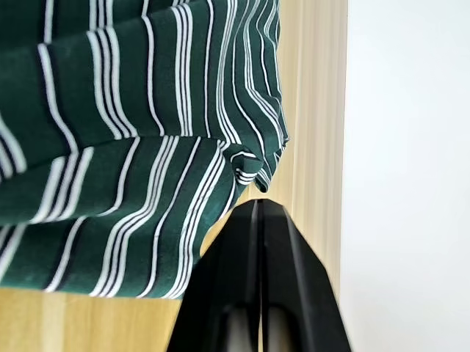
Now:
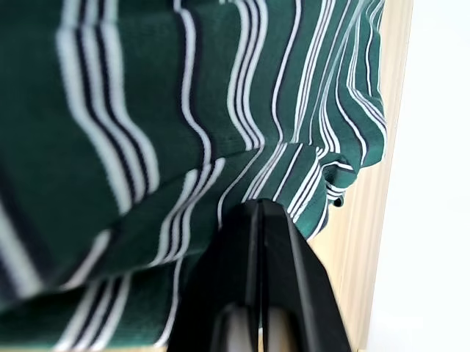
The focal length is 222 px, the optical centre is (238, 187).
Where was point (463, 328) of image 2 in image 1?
[413, 297]
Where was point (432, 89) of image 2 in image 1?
[361, 87]
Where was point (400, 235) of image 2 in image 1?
[349, 219]
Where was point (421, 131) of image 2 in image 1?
[356, 126]
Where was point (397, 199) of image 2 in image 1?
[343, 187]
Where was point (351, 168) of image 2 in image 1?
[254, 156]
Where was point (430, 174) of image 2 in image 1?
[367, 163]
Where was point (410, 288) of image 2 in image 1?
[363, 266]
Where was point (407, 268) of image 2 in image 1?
[358, 247]
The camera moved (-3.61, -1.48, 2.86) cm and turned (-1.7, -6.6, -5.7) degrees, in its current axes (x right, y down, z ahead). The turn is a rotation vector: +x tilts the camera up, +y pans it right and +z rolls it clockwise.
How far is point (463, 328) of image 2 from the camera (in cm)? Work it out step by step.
Same point in image 1: (413, 297)
Lens distortion: too large to triangulate
Estimated depth ≈ 47.8 cm
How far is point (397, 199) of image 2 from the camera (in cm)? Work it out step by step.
Same point in image 1: (343, 187)
Lens distortion: small
Corrected for the turn = (343, 187) rotated by (1.7, 6.6, 5.7) degrees = (376, 193)
Disparity in x = 376 − 397 = -21 px
Pixels from centre = 376 − 238 = 138 px
Depth = (focal length × move right − pixels from centre × move ahead) ÷ disparity = (222 × (-3.61) − 138 × 2.86) ÷ (-21) = (-801.42 − 394.68) ÷ (-21) = -1196.1 ÷ (-21) = 57.0 cm
